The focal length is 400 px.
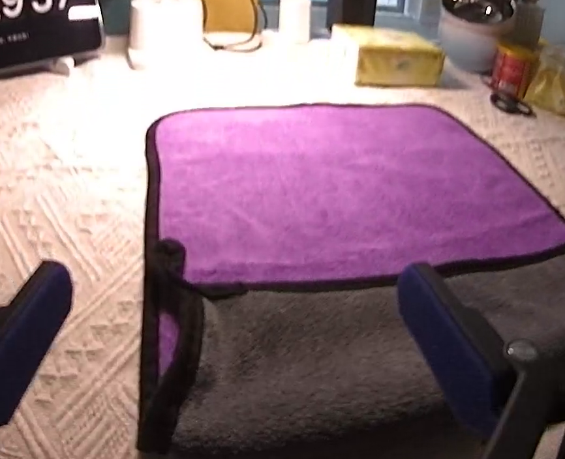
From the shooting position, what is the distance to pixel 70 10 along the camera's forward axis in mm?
376

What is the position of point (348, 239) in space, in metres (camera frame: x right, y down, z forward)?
(0.038, 0.006, 0.230)

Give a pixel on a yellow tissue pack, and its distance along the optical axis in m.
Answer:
[398, 57], 0.411 m

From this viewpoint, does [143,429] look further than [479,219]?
No

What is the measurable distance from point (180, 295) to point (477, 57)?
1.705ft

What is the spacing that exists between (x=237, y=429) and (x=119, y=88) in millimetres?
355

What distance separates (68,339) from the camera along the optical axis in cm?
15.9

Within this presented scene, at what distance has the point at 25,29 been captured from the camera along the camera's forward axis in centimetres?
35.0

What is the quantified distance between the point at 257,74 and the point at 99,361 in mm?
359

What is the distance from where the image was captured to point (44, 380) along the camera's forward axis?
0.141m

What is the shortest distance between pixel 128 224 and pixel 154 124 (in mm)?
123

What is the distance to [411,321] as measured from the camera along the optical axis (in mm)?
111

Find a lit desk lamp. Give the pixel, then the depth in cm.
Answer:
(169, 19), 41.1 cm

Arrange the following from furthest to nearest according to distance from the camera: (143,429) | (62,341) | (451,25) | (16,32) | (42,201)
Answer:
1. (451,25)
2. (16,32)
3. (42,201)
4. (62,341)
5. (143,429)

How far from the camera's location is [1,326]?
7.2cm

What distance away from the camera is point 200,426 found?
12.1 centimetres

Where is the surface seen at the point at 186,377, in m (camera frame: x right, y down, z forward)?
(-0.032, 0.054, 0.133)

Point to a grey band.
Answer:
(320, 359)

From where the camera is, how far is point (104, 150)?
27.6 cm

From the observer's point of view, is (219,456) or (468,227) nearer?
(219,456)

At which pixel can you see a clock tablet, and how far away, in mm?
[2,14], 328 mm

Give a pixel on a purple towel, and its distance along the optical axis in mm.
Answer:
[332,184], 270 mm
